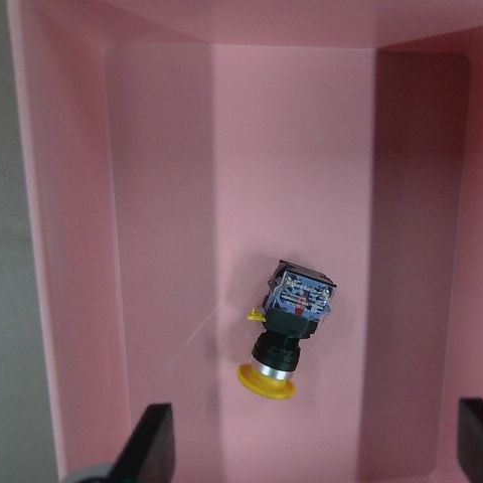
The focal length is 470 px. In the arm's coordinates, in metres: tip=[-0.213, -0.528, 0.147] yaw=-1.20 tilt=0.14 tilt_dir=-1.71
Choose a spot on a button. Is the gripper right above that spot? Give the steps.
Button: pixel (288, 326)
Where the gripper would land: (274, 310)
Gap right in the image ≈ 0.008 m
Gap up in the image ≈ -0.011 m
Image right, in the arm's axes = (cos(yaw), sin(yaw)) = (cos(-1.20), sin(-1.20)) = (0.362, -0.932)
Image up, in the arm's axes = (-sin(yaw), cos(yaw)) = (0.932, 0.362)
Move = gap right · image right + gap up · image up = 0.008 · (0.362, -0.932) + (-0.011) · (0.932, 0.362) = (-0.007, -0.011) m
Target = tip + move = (-0.213, -0.528) + (-0.007, -0.011) = (-0.220, -0.539) m
Length of the move = √((-0.007)² + (-0.011)²) = 0.013 m
Lined up (within 0.02 m)? 0.013 < 0.02, so yes
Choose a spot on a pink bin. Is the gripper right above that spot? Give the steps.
Pink bin: pixel (75, 253)
Where the gripper would land: (274, 310)
Gap right in the image ≈ -0.097 m
Gap up in the image ≈ 0.045 m
Image right, in the arm's axes = (cos(yaw), sin(yaw)) = (cos(-1.20), sin(-1.20)) = (0.362, -0.932)
Image up, in the arm's axes = (-sin(yaw), cos(yaw)) = (0.932, 0.362)
Move = gap right · image right + gap up · image up = -0.097 · (0.362, -0.932) + 0.045 · (0.932, 0.362) = (0.007, 0.107) m
Target = tip + move = (-0.213, -0.528) + (0.007, 0.107) = (-0.206, -0.421) m
Length of the move = √(0.007² + 0.107²) = 0.107 m
Lined up (within 0.02 m)? 0.107 ≥ 0.02, so no
